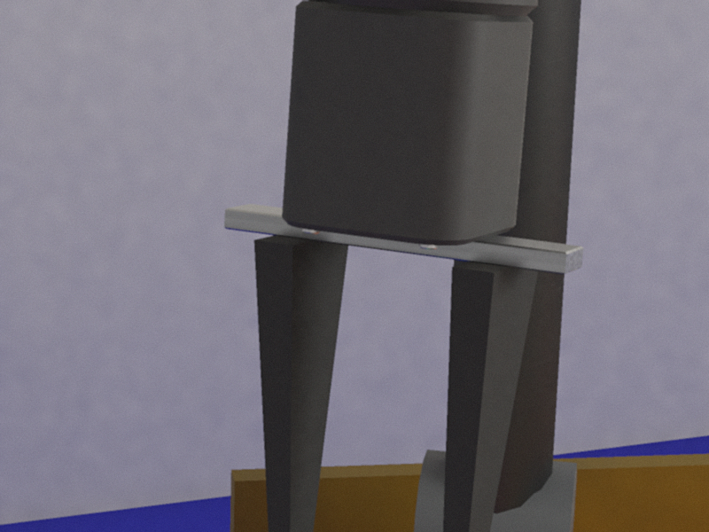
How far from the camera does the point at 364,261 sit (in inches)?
142.26

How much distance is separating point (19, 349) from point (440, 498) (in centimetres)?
242.7

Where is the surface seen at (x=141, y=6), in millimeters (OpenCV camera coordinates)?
(-377, -458, 3310)

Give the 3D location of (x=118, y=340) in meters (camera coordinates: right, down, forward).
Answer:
(-0.436, 0.138, 3.457)

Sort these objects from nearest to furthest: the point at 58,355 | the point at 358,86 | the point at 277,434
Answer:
the point at 358,86
the point at 277,434
the point at 58,355

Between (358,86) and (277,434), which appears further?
(277,434)

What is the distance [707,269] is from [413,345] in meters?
0.683

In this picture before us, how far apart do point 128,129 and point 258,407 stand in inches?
24.18

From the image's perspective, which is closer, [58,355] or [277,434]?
[277,434]

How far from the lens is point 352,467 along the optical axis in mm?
1232

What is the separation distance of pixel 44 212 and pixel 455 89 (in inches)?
114.90

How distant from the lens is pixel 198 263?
3.480m

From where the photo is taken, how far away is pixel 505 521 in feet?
3.414

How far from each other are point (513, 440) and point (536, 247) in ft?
1.781

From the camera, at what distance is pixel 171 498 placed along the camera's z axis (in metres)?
3.584

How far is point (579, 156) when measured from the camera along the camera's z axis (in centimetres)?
374.0

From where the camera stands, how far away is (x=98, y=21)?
129.41 inches

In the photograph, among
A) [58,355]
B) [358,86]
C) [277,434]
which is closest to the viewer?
[358,86]

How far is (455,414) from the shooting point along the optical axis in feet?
1.645

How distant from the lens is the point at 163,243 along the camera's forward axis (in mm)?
3442

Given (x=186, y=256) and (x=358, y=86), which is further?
(x=186, y=256)

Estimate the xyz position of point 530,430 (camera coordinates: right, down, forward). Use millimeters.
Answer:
(97, 90, 1028)

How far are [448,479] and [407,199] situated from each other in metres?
0.079
